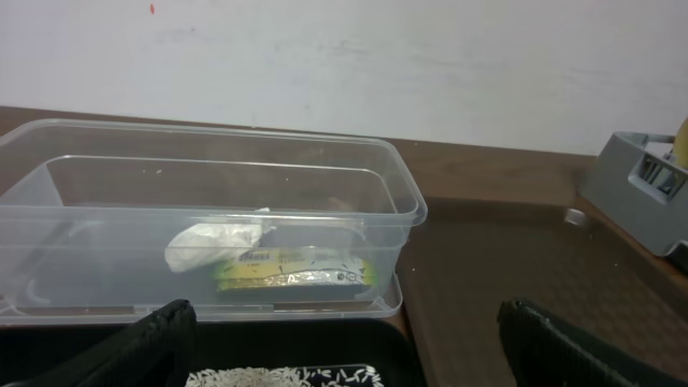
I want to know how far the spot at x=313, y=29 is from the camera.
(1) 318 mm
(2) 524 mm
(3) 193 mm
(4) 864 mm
(2) 524 mm
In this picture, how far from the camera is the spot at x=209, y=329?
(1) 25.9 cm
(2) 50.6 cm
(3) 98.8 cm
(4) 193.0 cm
(1) 25.9 cm
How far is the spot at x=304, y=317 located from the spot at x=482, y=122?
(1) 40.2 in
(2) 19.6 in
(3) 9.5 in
(2) 19.6 in
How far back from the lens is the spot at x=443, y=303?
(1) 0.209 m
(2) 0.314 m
(2) 0.314 m
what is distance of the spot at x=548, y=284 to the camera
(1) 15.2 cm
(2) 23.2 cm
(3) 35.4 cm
(3) 35.4 cm
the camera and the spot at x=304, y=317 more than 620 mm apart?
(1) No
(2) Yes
(1) No
